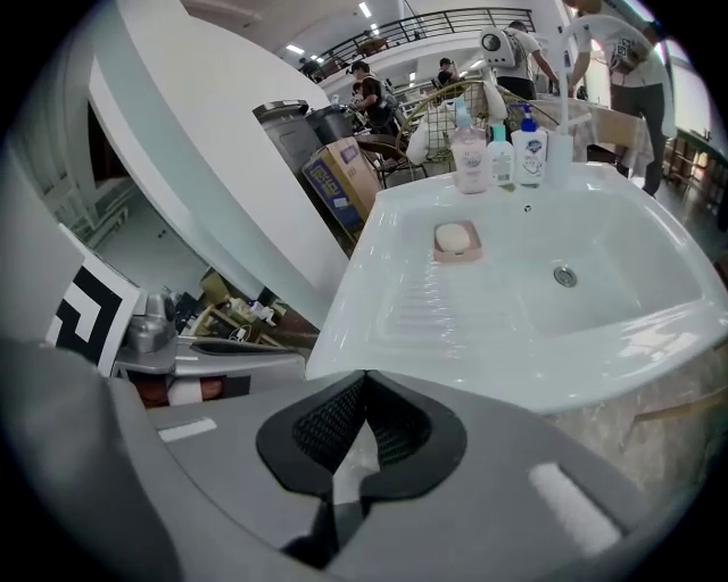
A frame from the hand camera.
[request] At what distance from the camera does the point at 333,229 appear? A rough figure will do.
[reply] Maybe 36 inches.
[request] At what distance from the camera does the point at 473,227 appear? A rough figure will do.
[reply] Maybe 12 inches.
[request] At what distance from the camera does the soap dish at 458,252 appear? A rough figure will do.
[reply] Maybe 11 inches.
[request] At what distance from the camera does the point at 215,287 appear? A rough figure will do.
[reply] Maybe 47 inches.
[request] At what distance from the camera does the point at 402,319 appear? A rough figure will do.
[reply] Maybe 8 inches.
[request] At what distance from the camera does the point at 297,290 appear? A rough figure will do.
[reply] Maybe 22 inches.
